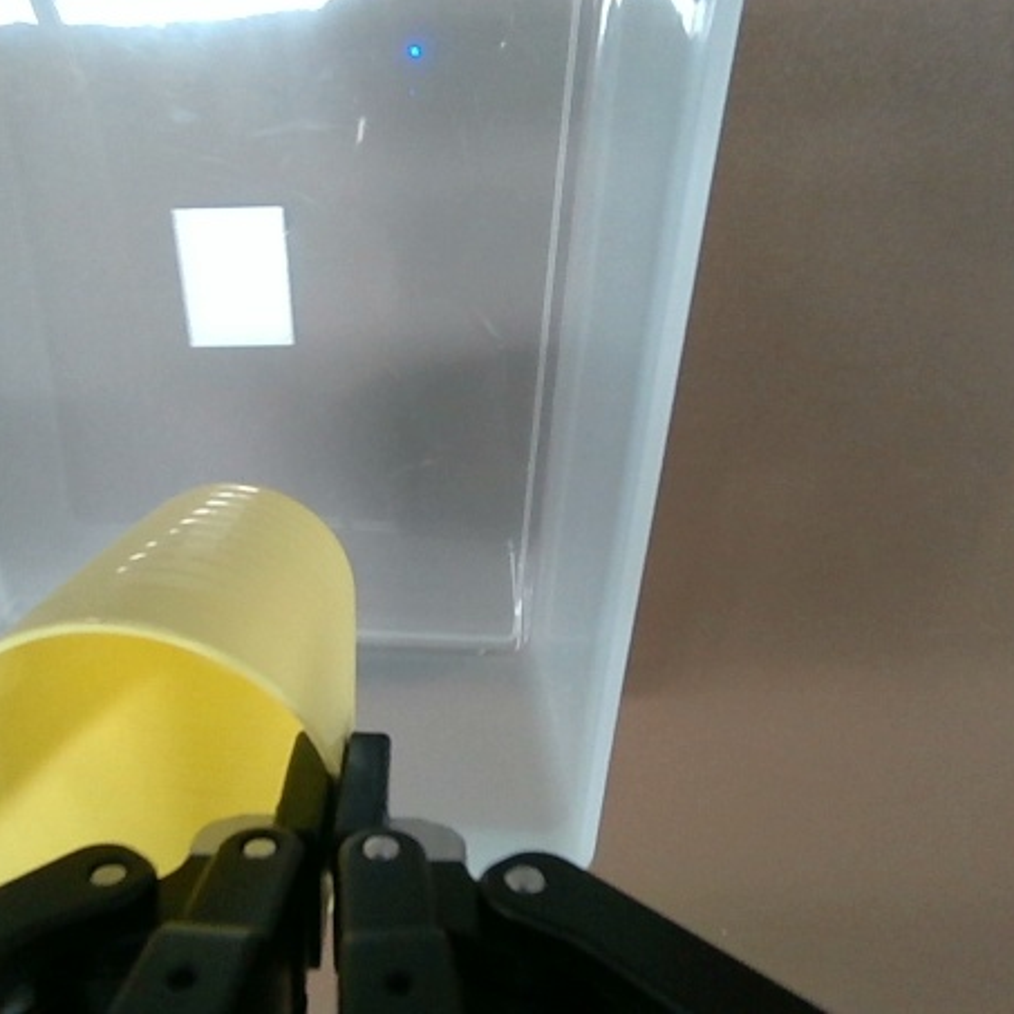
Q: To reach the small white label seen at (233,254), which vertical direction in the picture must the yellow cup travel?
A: Up.
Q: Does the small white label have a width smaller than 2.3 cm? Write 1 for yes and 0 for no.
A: 0
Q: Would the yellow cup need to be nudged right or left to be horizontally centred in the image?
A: Right.
